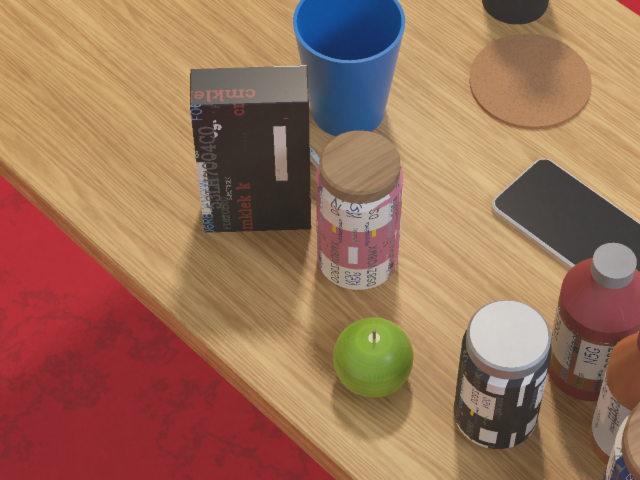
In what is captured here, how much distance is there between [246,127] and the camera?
47.05 inches

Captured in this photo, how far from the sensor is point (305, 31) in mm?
1319

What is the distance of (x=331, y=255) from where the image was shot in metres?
1.240

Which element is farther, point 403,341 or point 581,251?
point 581,251

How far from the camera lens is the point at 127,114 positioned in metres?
1.376

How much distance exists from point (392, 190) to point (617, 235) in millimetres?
216

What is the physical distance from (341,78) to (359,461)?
306 mm

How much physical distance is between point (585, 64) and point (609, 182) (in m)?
0.125

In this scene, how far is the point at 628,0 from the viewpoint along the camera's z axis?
92.58 inches

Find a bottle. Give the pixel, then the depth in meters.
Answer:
[593, 319], 1.132 meters

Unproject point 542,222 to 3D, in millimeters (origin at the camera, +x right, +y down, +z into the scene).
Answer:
(179, -14, 1298)

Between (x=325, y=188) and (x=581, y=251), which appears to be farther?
(x=581, y=251)

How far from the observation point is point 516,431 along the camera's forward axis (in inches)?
45.92

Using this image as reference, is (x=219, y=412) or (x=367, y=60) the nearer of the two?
(x=367, y=60)

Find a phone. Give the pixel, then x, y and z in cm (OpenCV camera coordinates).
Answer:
[564, 214], at (19.7, -2.1, 130.3)

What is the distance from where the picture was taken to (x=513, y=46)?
1.412 m

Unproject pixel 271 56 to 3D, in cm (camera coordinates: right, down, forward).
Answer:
(-4.2, -16.1, 141.2)

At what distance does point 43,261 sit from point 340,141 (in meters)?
0.982

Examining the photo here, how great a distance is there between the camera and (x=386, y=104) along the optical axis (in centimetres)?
135.6
